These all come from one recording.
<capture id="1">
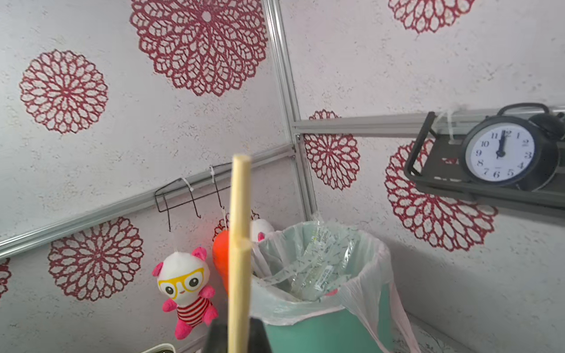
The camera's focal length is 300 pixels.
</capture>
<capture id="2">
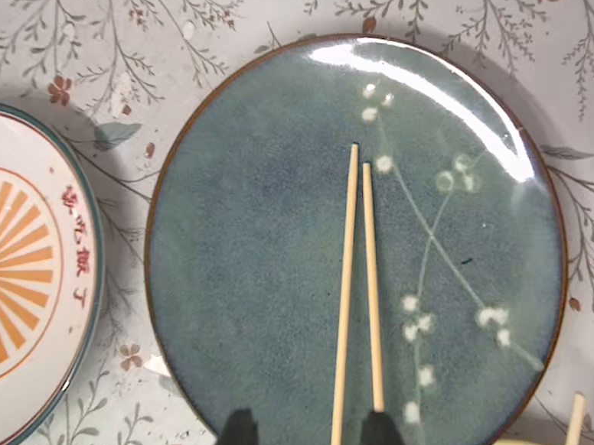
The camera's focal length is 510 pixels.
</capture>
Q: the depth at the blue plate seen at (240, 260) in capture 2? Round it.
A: 11 inches
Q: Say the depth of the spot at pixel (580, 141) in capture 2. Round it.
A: 11 inches
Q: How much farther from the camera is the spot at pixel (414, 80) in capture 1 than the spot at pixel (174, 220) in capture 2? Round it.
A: 12 inches
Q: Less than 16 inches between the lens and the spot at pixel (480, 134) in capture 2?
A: yes
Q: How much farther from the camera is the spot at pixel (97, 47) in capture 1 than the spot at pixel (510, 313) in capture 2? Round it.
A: 14 inches
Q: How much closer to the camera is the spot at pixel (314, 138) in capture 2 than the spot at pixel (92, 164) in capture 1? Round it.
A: 14 inches
